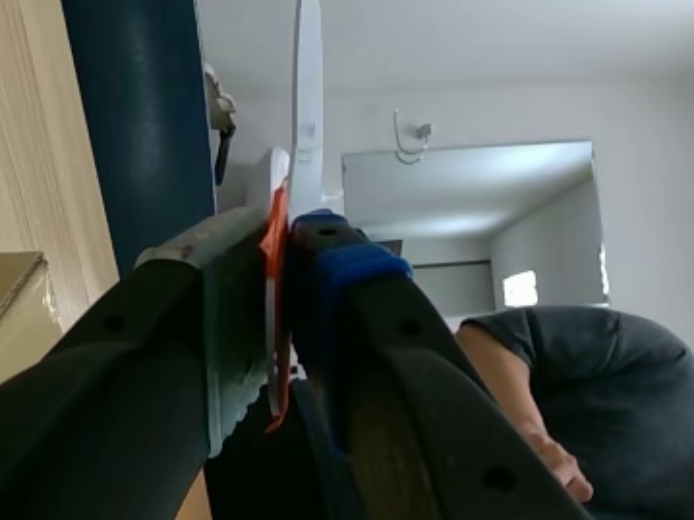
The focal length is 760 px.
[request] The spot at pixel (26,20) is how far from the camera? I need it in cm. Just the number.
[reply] 46.0
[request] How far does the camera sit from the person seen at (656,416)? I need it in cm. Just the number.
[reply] 111.8
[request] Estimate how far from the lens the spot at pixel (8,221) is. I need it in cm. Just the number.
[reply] 43.0
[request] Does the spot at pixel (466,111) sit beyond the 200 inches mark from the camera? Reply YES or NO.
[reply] NO
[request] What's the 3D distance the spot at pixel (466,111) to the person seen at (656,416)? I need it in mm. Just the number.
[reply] 2012
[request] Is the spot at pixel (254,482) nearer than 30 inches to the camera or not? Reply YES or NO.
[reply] NO
